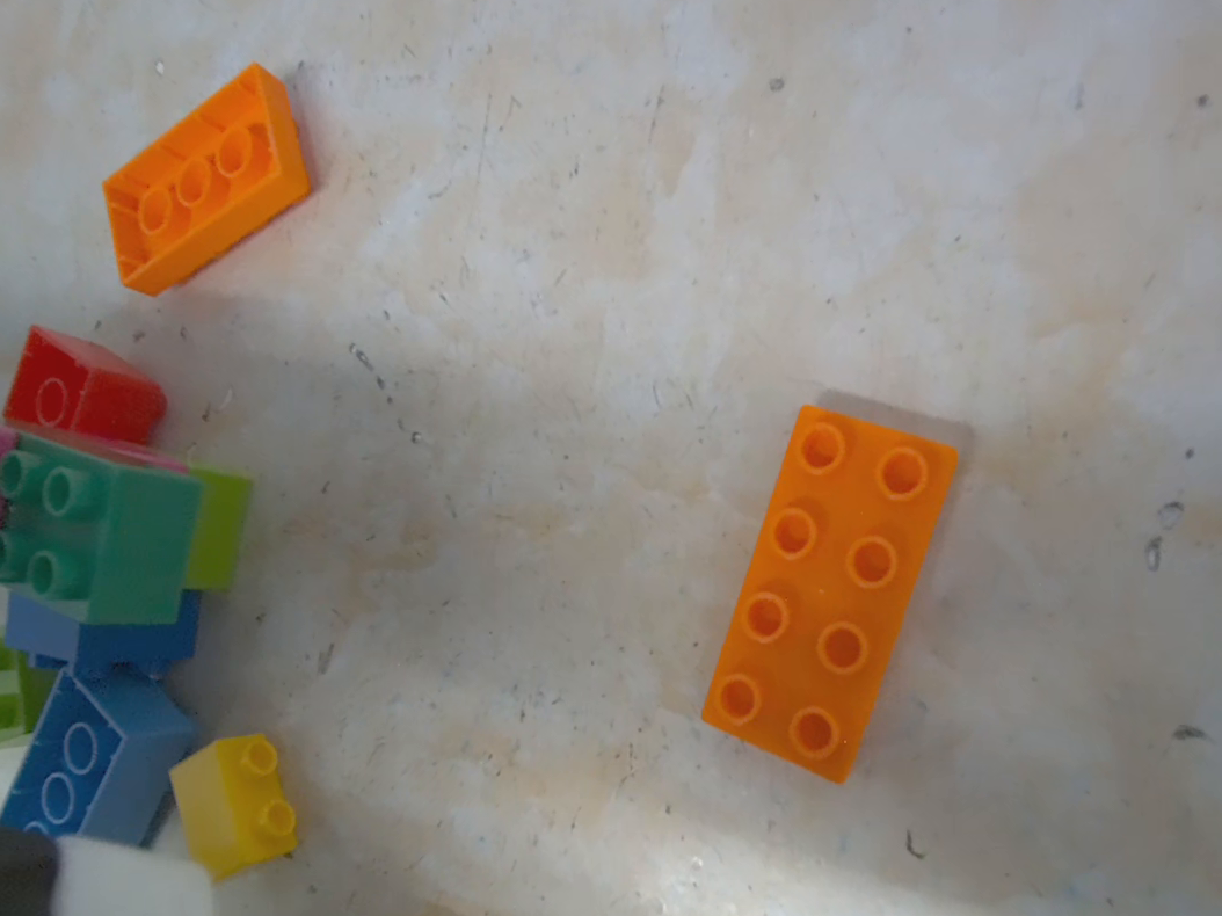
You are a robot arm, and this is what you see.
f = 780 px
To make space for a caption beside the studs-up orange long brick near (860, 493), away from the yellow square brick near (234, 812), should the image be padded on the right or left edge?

right

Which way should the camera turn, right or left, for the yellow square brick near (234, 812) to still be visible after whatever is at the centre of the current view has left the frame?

left

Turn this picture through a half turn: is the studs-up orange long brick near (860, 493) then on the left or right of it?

left

